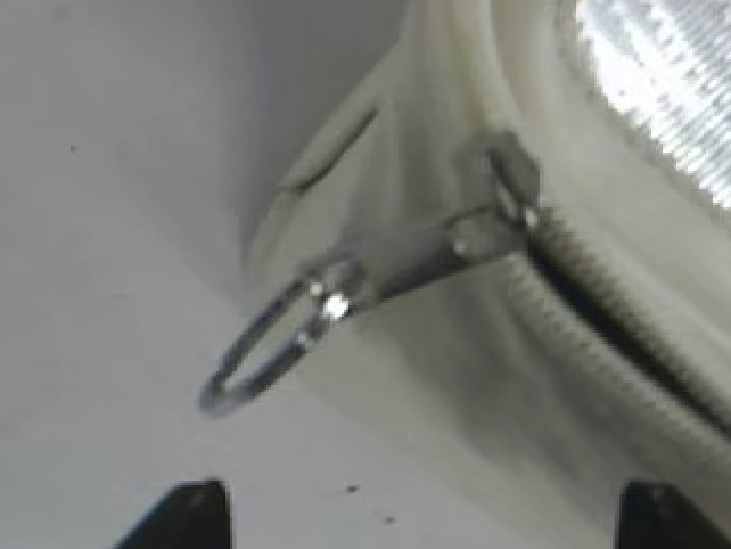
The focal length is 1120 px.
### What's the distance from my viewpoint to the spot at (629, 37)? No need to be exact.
5 inches

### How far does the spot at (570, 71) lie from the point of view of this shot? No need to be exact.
5 inches

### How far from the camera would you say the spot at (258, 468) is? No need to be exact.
10 inches

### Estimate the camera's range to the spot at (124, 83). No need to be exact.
10 inches

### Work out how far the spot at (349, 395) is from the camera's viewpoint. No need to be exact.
10 inches

